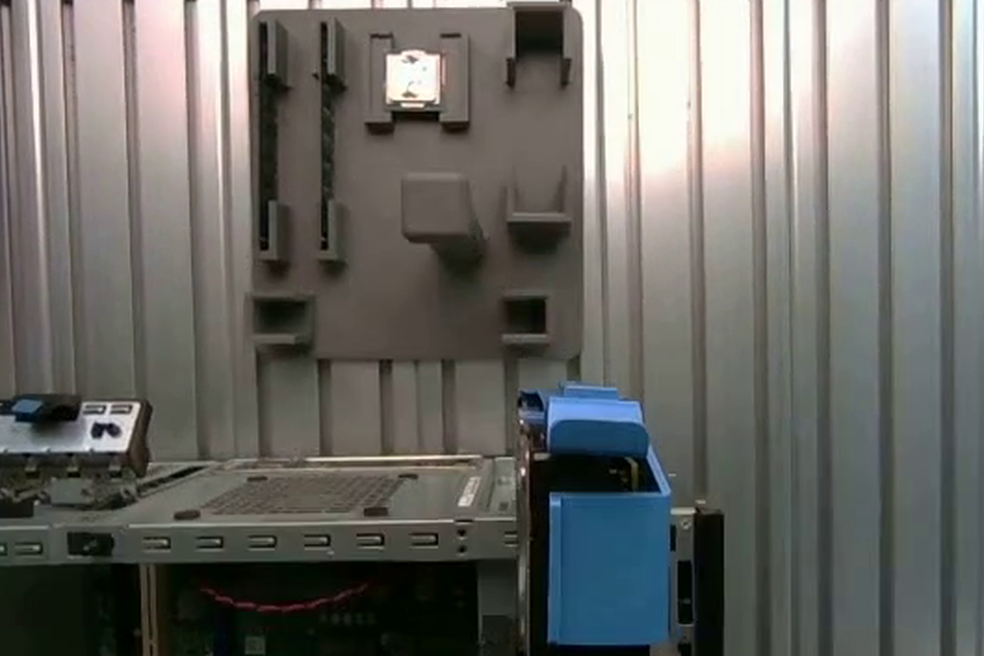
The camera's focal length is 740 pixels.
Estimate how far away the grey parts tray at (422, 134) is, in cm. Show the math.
Real size ≈ 21.6 cm
Edge pixels: (416, 10), (416, 357)
Apparent size = 357 - 10 = 347 px
Distance from the camera = focal length * real size / apparent size = 740 * 21.6 / 347 = 46.1 cm
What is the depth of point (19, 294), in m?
0.470
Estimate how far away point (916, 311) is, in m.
0.465
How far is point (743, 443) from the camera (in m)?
0.468
